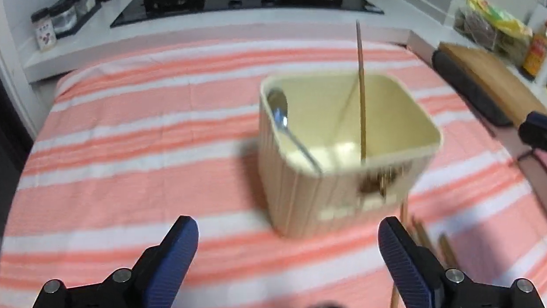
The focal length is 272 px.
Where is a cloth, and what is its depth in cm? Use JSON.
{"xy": [136, 165], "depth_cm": 32.5}
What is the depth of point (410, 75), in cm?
54.3
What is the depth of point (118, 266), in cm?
23.1
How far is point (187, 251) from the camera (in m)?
0.10
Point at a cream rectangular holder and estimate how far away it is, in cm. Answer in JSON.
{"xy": [311, 191], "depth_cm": 20.8}
